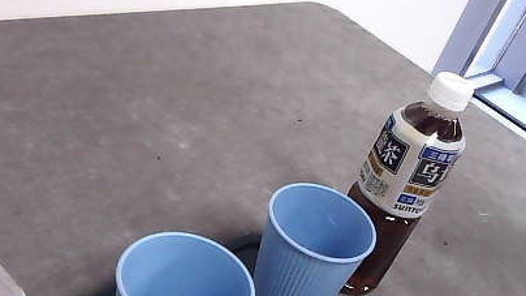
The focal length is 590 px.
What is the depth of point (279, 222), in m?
0.441
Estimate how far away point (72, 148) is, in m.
0.565
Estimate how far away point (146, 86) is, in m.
0.684
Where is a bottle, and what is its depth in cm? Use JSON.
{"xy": [418, 146], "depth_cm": 44.0}
